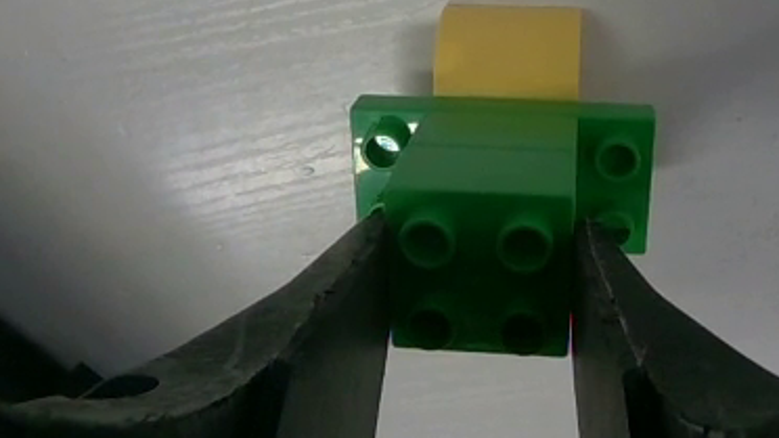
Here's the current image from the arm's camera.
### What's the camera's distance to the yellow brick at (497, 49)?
roughly 183 mm

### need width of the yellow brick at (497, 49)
roughly 20 mm

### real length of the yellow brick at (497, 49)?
roughly 32 mm

